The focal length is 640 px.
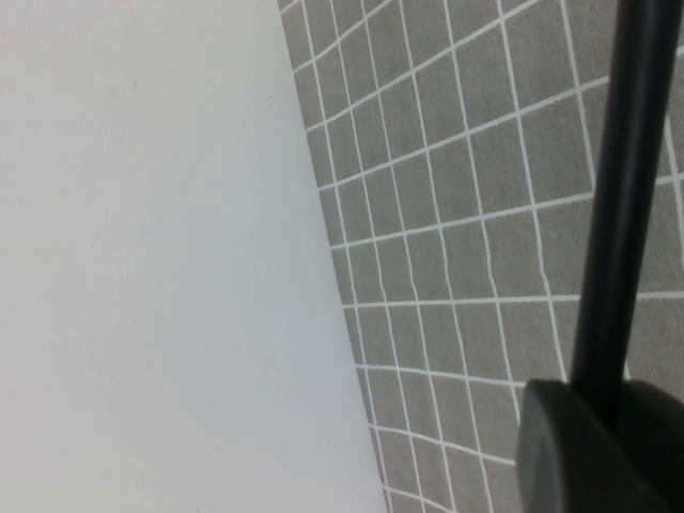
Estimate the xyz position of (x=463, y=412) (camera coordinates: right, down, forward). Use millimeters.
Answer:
(79, 93, 410)

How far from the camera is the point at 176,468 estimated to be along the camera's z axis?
46.6 centimetres

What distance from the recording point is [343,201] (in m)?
0.508

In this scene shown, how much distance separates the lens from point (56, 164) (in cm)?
43.8

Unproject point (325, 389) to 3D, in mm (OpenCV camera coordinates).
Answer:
(-10, 101, 522)

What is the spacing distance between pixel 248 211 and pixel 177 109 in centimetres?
9.0

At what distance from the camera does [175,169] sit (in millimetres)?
478

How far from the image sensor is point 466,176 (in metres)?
0.377

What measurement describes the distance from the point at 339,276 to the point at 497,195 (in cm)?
20.0

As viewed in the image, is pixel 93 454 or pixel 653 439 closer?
pixel 653 439

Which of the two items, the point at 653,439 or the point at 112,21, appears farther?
the point at 112,21

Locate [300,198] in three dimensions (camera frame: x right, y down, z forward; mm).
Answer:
(-30, -54, 527)

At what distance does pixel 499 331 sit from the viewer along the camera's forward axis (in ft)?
1.214

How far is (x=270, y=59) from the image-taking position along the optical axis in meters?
0.526

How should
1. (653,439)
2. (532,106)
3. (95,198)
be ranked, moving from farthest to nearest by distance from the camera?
1. (95,198)
2. (532,106)
3. (653,439)

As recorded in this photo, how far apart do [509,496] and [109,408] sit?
26.7 cm

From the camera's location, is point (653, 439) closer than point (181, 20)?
Yes

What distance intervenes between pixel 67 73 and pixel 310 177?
19.4 centimetres

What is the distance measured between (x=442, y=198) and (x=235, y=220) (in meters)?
0.174

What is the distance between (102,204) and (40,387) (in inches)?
5.06

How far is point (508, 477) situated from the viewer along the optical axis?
1.257 feet

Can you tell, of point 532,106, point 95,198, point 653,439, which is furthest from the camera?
point 95,198

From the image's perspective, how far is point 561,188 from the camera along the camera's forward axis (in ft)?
1.044
